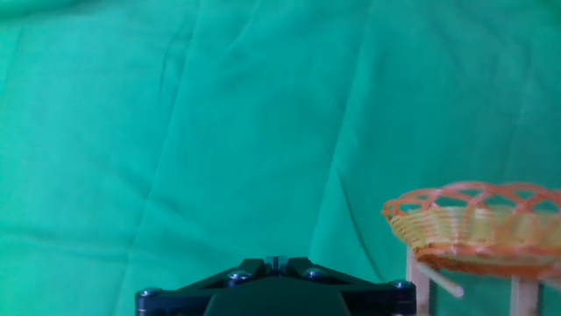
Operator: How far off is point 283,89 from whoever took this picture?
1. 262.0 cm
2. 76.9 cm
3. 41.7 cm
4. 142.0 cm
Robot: 3
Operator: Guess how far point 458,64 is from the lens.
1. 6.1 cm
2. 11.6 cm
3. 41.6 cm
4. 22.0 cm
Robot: 3
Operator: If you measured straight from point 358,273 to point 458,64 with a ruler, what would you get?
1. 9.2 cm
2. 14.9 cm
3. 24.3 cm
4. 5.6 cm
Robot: 3
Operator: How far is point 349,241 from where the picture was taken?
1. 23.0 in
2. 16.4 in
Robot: 2
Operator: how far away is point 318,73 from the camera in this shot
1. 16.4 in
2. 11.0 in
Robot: 1
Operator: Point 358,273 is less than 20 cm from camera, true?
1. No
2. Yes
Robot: 1
